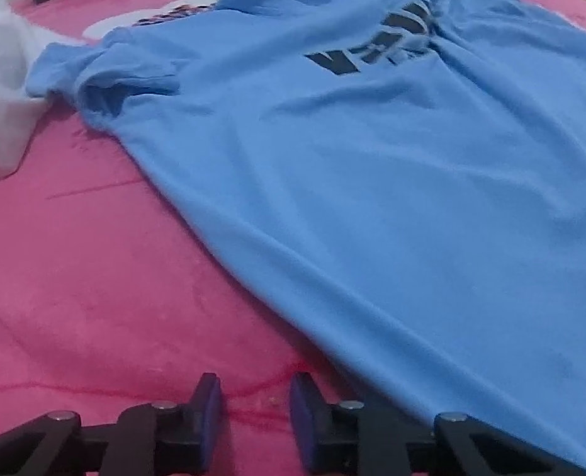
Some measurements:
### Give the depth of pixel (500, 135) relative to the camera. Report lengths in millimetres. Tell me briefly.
Somewhere near 248 mm.

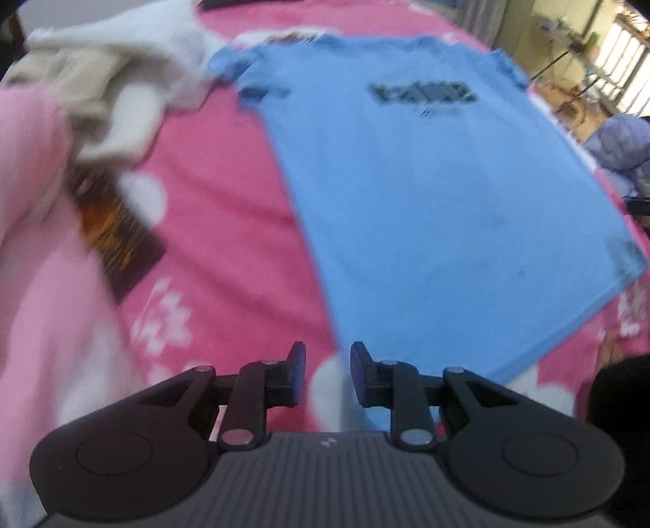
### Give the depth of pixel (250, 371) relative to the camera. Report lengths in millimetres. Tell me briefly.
Somewhere near 93 mm.

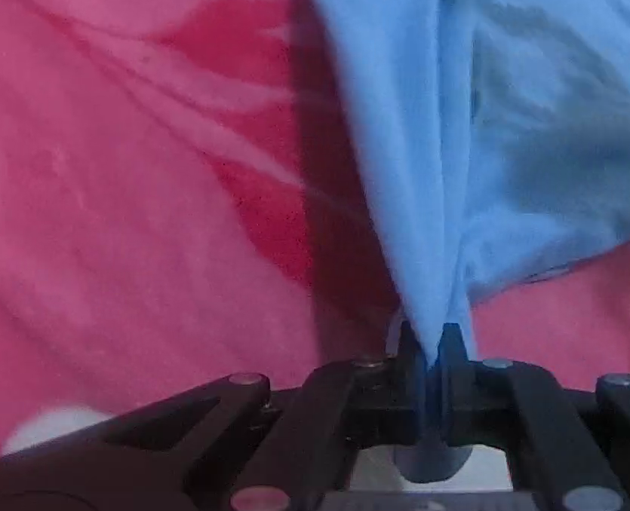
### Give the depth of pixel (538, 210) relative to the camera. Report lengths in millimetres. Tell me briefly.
Somewhere near 225 mm.

